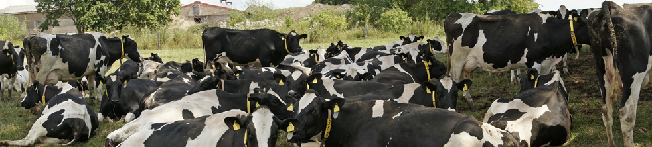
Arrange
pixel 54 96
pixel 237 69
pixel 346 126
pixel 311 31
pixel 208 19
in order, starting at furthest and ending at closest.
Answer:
1. pixel 208 19
2. pixel 311 31
3. pixel 237 69
4. pixel 54 96
5. pixel 346 126

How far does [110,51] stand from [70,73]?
1.30 m

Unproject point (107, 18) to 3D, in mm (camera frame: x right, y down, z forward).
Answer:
(-13907, -3480, 45716)

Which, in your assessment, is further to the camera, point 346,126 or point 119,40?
point 119,40

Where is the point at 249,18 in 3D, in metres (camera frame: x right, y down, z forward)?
(-4.85, -3.53, 45.97)

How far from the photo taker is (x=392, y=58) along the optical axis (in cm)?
1358

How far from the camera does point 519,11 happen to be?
45866 mm

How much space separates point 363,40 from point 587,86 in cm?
1993

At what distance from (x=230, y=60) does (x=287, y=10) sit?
33712 mm

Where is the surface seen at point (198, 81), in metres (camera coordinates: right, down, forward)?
(-2.04, 0.13, 11.50)

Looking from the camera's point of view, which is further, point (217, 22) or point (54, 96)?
point (217, 22)

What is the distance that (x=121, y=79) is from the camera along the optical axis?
36.9 feet

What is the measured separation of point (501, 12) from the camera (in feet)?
52.4

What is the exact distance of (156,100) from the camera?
380 inches

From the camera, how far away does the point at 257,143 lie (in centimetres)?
592

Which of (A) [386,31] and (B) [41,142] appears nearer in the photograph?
(B) [41,142]

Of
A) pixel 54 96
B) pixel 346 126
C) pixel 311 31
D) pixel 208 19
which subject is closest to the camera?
pixel 346 126

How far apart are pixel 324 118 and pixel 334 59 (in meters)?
8.06

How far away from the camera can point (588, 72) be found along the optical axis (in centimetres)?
1400

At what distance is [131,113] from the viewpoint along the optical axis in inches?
375

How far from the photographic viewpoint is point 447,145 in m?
6.43

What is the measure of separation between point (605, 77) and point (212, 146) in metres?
3.92

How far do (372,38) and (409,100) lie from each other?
24394 mm
